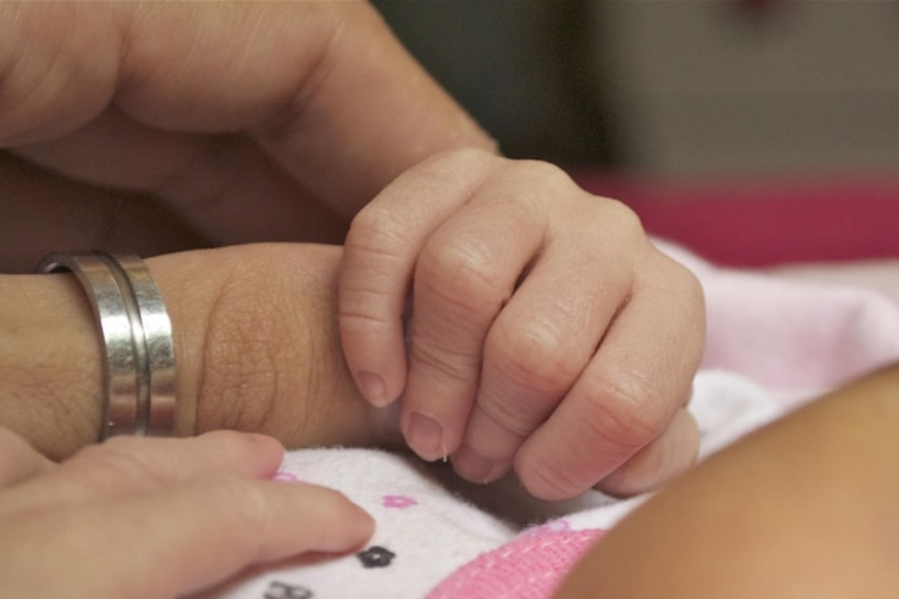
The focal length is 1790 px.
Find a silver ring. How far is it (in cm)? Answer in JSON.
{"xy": [128, 341], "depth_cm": 17.7}
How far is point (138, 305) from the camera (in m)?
0.18
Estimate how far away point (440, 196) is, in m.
0.19
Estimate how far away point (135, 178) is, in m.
0.22
